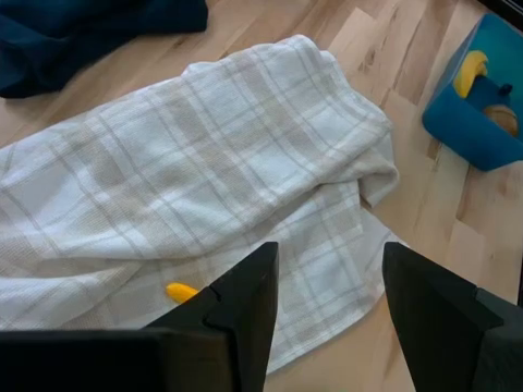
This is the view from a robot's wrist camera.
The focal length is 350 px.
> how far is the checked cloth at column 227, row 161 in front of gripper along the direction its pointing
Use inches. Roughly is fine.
8 in
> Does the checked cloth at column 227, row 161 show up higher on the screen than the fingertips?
yes
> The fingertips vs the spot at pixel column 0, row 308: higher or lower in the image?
higher
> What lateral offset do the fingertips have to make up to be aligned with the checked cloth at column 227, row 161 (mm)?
left: 78 mm
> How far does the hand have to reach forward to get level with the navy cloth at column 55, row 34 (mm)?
218 mm
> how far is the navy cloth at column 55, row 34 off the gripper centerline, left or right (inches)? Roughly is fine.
left: 8 in
